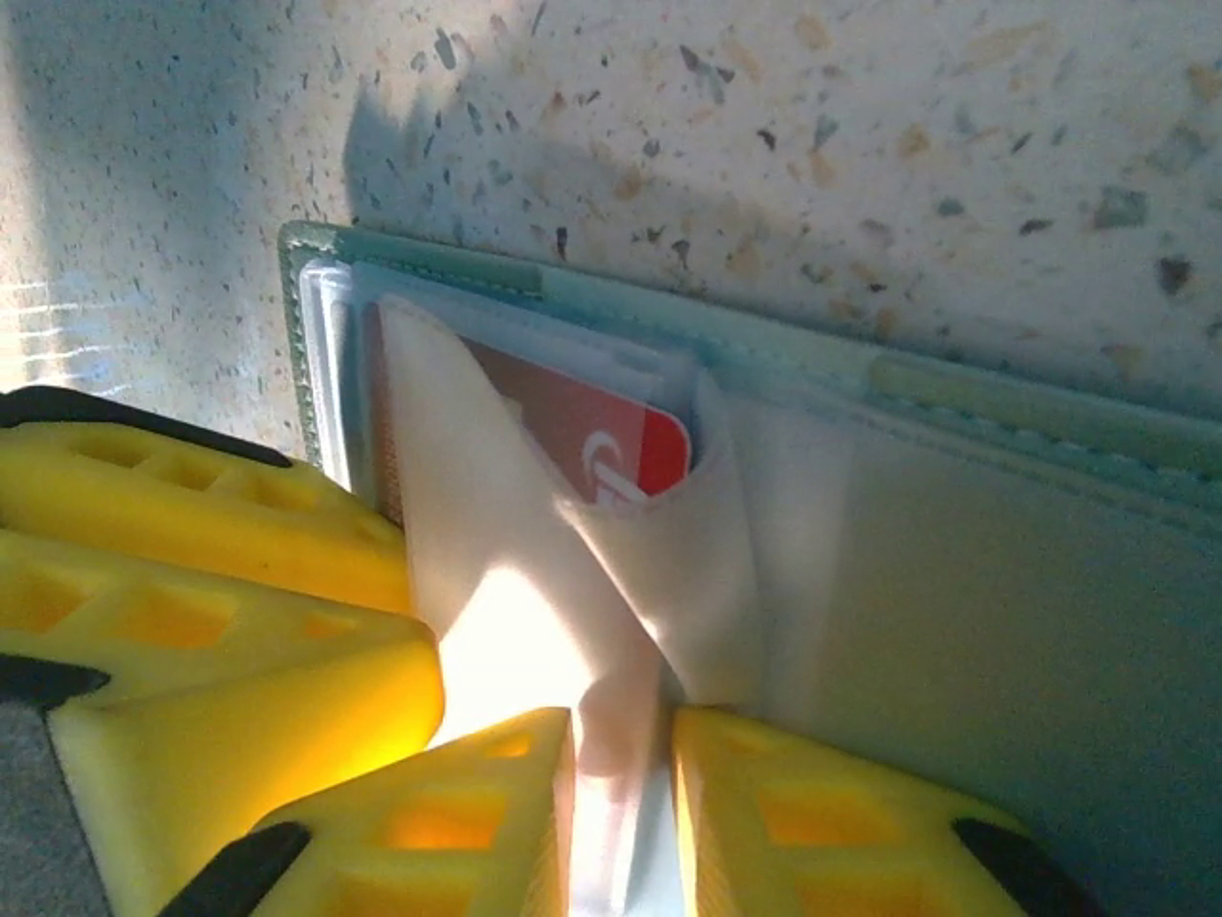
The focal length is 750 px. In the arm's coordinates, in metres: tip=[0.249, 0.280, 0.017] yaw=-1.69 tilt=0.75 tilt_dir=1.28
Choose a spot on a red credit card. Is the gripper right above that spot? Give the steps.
Red credit card: at (621, 449)
Where the gripper would land: (634, 737)
Gap right in the image: about -0.003 m
Gap up in the image: about 0.037 m
Image right, in the arm's axes = (cos(yaw), sin(yaw)) = (cos(-1.69), sin(-1.69)) = (-0.119, -0.993)
Image up, in the arm's axes = (-sin(yaw), cos(yaw)) = (0.993, -0.119)
Move = gap right * image right + gap up * image up = -0.003 * (-0.119, -0.993) + 0.037 * (0.993, -0.119) = (0.037, -0.001) m
Target = tip + move = (0.249, 0.280) + (0.037, -0.001) = (0.286, 0.279) m
Distance to move = sqrt(0.037^2 + (-0.001)^2) = 0.037 m
Lined up (within 0.02 m)? 0.037 >= 0.02, so no
